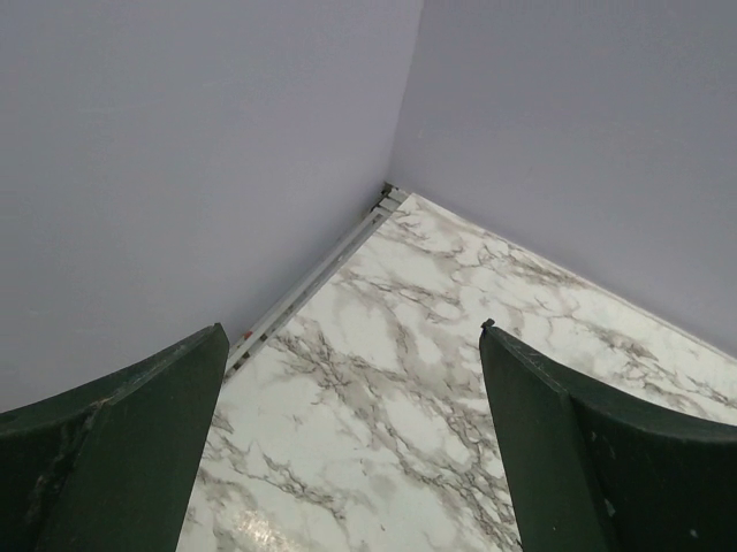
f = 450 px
How far back from the spot at pixel <237, 399> is the spot at pixel <387, 158> along the optical axis? Report lengths in inches. No need to be exact. Answer in JSON.
Answer: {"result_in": 10}
How far away does the spot at pixel <326, 445> sit from the point where this was shot? Report lengths in inches. No need to be exact. Answer in JSON.
Answer: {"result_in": 19}
Can you tell how far the spot at pixel <243, 138> is from the camera? Report lengths in inches. No need to be exact. Answer in JSON.
Answer: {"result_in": 15}
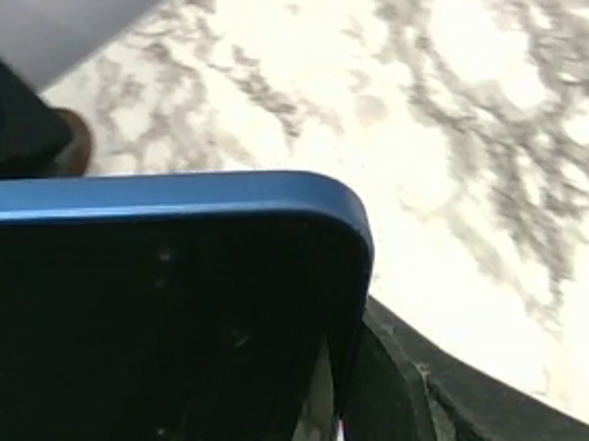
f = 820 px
How far away does the spot at pixel <244, 261> sit from the point where this was shot? Report lengths in inches. No need to be exact. Answer in JSON.
Answer: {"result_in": 4}
Can you tell how far the spot at pixel <63, 273> is from the camera? Report lengths in inches. No need to be exact. Answer in JSON.
Answer: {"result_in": 4}
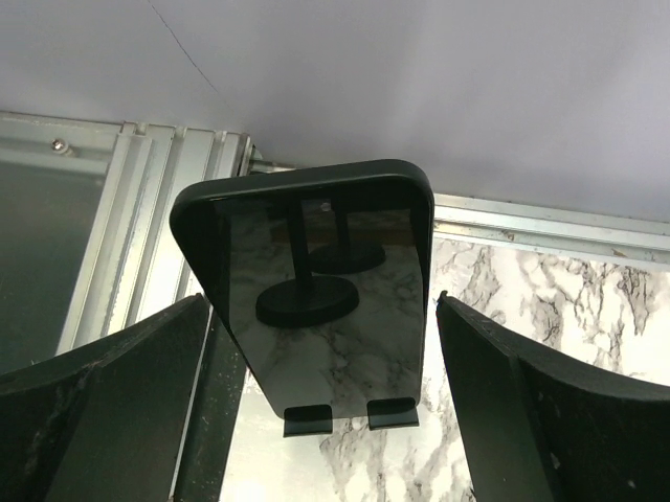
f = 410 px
How far away does the spot at pixel <19, 156> sit from the point where this was shot? Report lengths in inches. No need to be exact. Answer in JSON.
Answer: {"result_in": 12}
Can you tell how far the spot at pixel <566, 315> is from the camera? Report lengths in inches. No need to be exact. Answer in JSON.
Answer: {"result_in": 10}
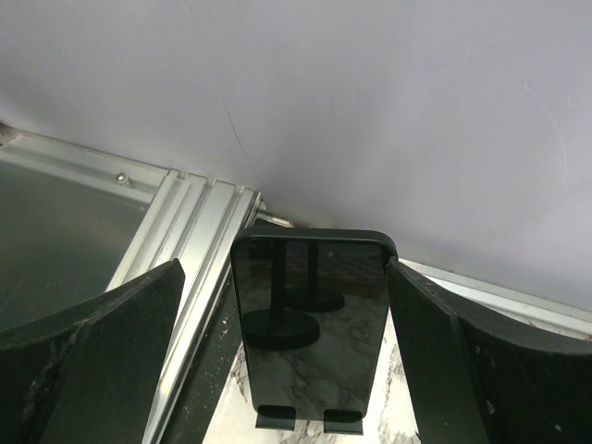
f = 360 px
How far away does the spot at pixel <159, 82> sit from the point where this was shot? Report lengths in inches. No need to be exact. Answer in JSON.
Answer: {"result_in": 9}
Can you tell how far the spot at pixel <524, 297> is from the camera? Report lengths in inches. No need to be exact. Answer in JSON.
Answer: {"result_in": 12}
